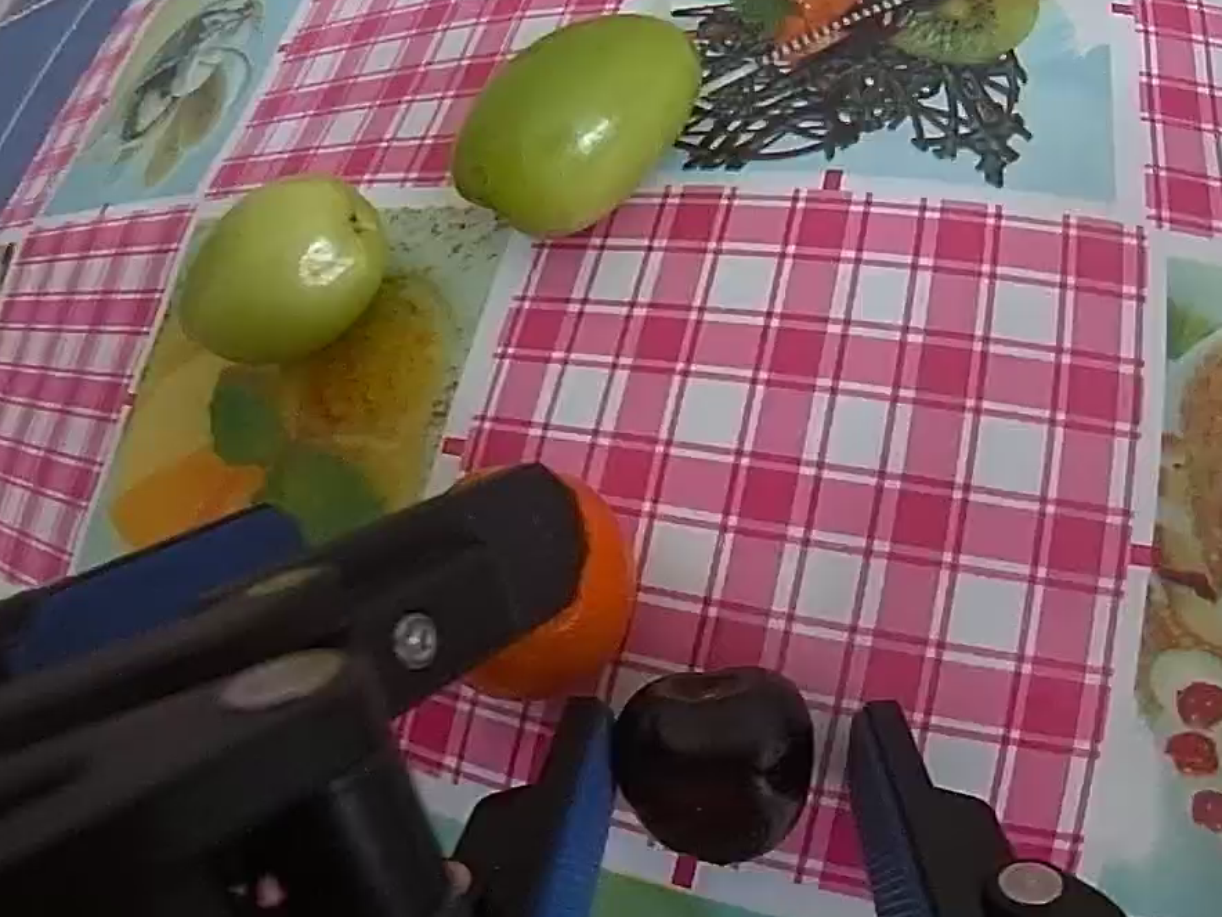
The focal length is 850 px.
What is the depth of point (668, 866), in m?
0.131
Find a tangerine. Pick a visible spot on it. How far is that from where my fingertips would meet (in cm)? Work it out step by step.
Where the fingertips would meet: pixel (730, 732), depth ≈ 12.9 cm
Tangerine: pixel (566, 649), depth ≈ 12.4 cm
Forward = object depth - fingertip depth = 12.4 - 12.9 = -0.5 cm
Right of the fingertips ≈ -2.5 cm
Down from the fingertips ≈ -1.4 cm
Distance = √(forward² + right² + down²) = √((-0.5)² + (-2.5)² + (-1.4)²) = 2.9 cm
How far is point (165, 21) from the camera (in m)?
0.259
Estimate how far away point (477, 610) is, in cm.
8.8
